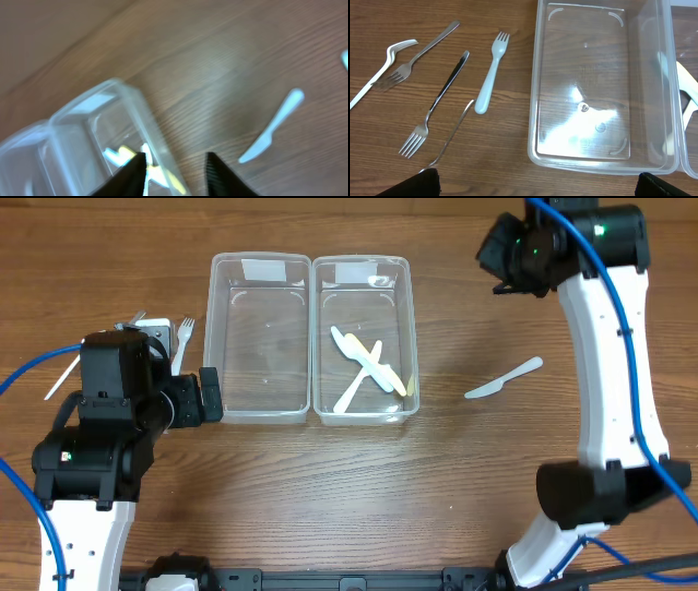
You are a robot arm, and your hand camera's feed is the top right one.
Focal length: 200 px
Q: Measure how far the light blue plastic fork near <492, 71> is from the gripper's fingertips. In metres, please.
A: 0.294 metres.
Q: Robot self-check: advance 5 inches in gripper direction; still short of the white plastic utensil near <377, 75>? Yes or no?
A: yes
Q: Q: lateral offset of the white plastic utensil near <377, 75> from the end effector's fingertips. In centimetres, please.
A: 28.3 centimetres to the left.
